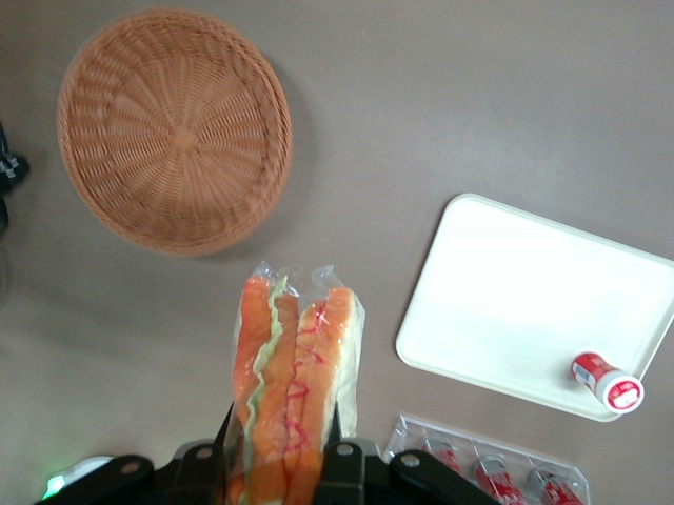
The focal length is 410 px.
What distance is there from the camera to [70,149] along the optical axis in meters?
0.51

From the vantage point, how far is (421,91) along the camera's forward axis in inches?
21.37

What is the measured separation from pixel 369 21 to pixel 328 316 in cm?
49.4

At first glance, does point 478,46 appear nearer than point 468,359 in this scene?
Yes

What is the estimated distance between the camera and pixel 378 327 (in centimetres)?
60.9

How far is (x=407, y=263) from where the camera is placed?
59.0 centimetres

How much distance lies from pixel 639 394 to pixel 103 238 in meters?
0.77

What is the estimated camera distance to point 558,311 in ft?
1.97

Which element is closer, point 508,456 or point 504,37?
point 504,37

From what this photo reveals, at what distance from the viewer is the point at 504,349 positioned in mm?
613

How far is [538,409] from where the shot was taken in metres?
0.63

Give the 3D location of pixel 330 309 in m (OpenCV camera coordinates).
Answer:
(-0.004, 0.021, 0.163)

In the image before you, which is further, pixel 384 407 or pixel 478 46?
pixel 384 407

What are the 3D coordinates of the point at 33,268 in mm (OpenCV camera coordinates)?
(-450, 16, 595)

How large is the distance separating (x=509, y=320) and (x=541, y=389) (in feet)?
0.42

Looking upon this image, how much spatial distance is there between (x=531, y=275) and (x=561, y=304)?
67 millimetres

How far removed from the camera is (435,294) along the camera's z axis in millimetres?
595

